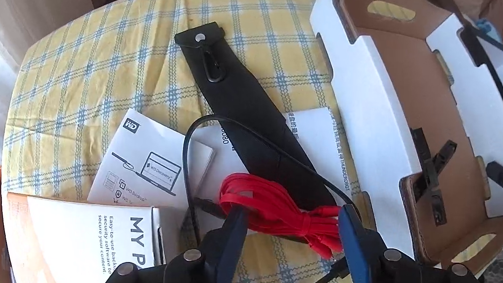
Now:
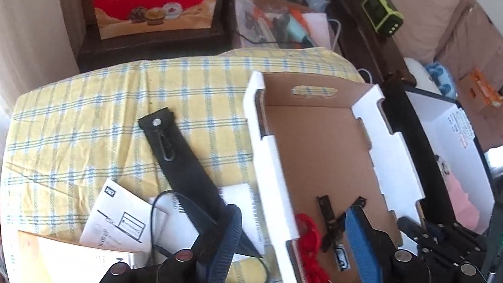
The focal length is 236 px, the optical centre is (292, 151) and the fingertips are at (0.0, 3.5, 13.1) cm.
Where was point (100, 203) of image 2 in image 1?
[117, 143]
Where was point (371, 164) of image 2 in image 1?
[454, 101]
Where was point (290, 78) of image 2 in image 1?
out of view
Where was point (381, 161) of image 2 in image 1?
[465, 98]
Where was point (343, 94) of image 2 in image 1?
[420, 20]
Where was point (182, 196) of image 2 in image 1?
[236, 123]
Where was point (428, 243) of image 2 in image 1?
out of view
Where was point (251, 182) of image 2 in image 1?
[331, 107]
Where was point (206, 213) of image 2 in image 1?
[273, 146]
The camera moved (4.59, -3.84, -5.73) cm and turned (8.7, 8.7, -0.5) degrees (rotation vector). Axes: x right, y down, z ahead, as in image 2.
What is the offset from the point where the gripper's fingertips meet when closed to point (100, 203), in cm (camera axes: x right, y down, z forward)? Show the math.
In image 1: (117, 143)
Lens distortion: too large to triangulate
Depth by eye ≈ 16.7 cm
Right of the camera ≈ -18.5 cm
Down from the camera ≈ 5.0 cm
Offset = (right, down, depth) - fingertips = (-18.5, 5.0, 16.7) - (0.0, 3.5, 13.1) = (-18.5, 1.5, 3.6) cm
If I closed now, would that point be between the fingertips? no
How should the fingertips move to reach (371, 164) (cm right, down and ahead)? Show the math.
In image 1: (454, 101)
Lens distortion: too large to triangulate
Depth by eye ≈ 32.2 cm
Right of the camera ≈ 11.3 cm
Down from the camera ≈ 1.8 cm
Offset = (right, down, depth) - fingertips = (11.3, 1.8, 32.2) - (0.0, 3.5, 13.1) = (11.3, -1.7, 19.1) cm
If I closed now, would that point be between the fingertips? no
